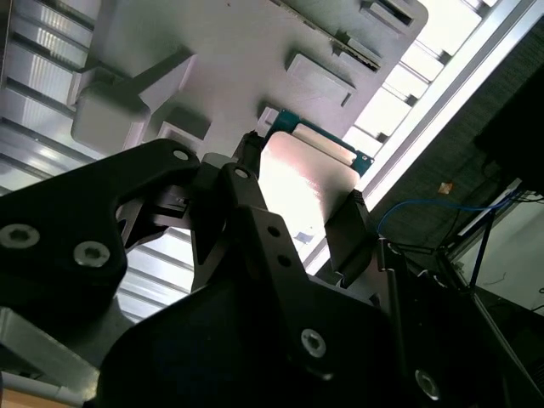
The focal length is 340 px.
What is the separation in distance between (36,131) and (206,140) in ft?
0.513

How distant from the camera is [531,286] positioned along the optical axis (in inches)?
53.28

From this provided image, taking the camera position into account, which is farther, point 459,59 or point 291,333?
point 459,59

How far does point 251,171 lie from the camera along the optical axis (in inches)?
4.75

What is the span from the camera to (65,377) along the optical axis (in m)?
0.060

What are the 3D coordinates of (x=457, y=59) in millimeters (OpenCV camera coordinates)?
(150, -114, 268)

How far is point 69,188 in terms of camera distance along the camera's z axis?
7.8 centimetres

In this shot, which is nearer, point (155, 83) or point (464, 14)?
point (155, 83)

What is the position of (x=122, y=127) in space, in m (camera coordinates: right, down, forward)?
(-0.067, -0.033, 0.152)

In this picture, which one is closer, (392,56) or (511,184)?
(392,56)

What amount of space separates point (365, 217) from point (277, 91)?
174 mm

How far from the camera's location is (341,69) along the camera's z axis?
267mm

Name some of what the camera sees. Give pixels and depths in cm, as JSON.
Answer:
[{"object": "cpu", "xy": [306, 178], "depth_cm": 15.1}]

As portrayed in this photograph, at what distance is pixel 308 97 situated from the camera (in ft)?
0.916

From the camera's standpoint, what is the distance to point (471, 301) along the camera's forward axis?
0.338ft

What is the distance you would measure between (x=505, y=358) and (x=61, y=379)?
101 millimetres

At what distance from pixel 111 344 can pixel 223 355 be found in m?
0.021

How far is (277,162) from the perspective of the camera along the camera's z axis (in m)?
0.149
